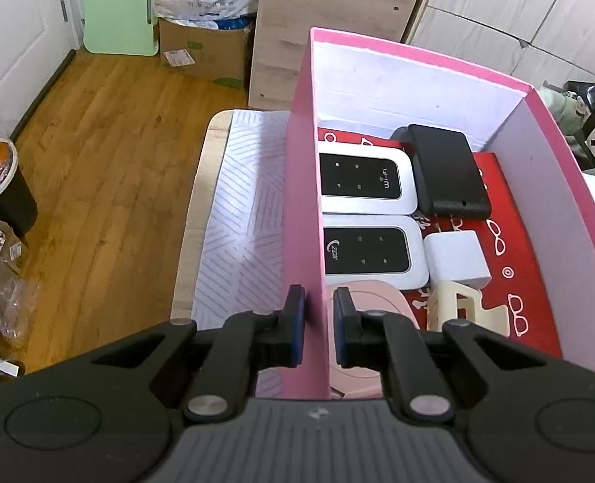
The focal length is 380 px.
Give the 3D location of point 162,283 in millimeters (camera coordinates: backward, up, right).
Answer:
(-913, -110, -341)

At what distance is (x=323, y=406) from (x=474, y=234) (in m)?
0.237

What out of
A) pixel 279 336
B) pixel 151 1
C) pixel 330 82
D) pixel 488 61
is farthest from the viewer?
pixel 151 1

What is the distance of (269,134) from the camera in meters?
0.329

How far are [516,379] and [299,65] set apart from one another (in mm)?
1195

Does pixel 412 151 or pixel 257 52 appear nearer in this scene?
pixel 412 151

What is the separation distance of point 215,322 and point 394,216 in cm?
14.7

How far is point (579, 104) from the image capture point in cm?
89.0

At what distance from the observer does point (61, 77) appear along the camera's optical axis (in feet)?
3.922

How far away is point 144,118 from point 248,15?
1.626 feet

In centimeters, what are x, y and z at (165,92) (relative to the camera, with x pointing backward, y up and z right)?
(-123.4, 52.8, -48.2)

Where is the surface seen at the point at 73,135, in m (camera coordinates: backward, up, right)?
(-1.083, 0.341, -0.758)

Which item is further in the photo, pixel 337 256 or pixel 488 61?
pixel 488 61

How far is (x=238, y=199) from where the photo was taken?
0.960ft

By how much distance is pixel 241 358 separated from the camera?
0.078 meters

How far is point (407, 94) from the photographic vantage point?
283mm

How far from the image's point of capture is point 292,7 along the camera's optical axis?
3.036 ft

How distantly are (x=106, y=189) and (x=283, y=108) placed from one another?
2.163 feet

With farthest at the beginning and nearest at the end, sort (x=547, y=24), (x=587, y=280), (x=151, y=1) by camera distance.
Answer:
(x=151, y=1) → (x=547, y=24) → (x=587, y=280)

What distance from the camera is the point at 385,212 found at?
0.271 meters

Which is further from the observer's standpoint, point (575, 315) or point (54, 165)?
point (54, 165)

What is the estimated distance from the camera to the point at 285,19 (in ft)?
3.160

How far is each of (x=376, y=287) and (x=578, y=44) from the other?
1200 mm
